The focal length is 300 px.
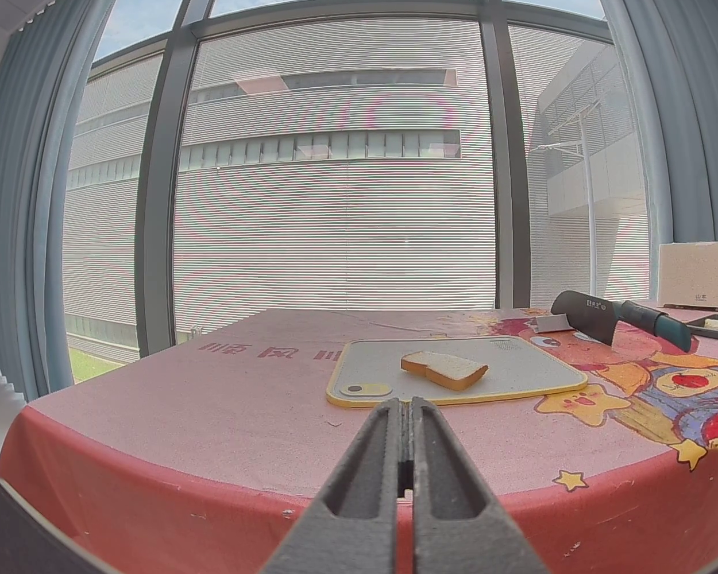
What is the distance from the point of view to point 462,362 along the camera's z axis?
11.89 inches

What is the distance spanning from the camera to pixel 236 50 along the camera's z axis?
3.679 ft

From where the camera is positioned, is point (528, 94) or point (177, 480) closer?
point (177, 480)

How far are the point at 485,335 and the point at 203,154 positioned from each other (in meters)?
1.330

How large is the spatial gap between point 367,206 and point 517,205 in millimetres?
546

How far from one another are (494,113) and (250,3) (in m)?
1.359

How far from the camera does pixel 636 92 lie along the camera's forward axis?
0.740 meters

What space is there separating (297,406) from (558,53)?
1.552 metres

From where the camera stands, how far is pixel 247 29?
43.01 inches

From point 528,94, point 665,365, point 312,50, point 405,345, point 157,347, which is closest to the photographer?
point 665,365

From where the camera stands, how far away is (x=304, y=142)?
3.634ft

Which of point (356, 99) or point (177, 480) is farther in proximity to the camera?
point (356, 99)

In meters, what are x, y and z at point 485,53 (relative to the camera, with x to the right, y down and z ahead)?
(0.502, -0.960, 0.947)

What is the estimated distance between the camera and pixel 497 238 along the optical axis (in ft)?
3.401

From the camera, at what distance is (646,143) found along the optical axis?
76.2 centimetres

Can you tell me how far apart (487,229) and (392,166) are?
429mm

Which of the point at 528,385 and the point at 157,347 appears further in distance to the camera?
the point at 157,347

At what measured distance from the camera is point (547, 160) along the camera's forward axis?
94.8 centimetres

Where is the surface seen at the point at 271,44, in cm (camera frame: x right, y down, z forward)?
(-43.0, -108.0, 109.1)

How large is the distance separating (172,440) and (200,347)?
0.251 metres

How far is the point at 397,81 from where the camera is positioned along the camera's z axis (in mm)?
1027

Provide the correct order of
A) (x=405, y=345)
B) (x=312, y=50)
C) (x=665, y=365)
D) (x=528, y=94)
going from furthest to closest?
(x=312, y=50), (x=528, y=94), (x=405, y=345), (x=665, y=365)

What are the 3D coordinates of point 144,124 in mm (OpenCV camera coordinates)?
(-1081, -754, 1189)
